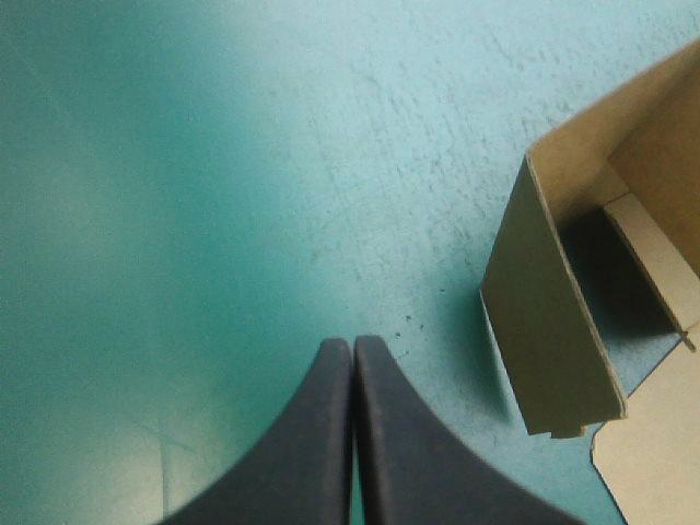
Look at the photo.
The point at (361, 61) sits 409 mm from the camera.
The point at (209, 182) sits 391 mm from the camera.
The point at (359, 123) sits 398 mm from the camera.
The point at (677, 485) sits 335 mm from the camera.
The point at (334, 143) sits 394 mm from the camera.
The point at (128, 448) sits 351 mm from the camera.
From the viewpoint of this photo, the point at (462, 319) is 362 mm away.
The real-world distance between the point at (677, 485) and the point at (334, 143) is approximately 312 mm.
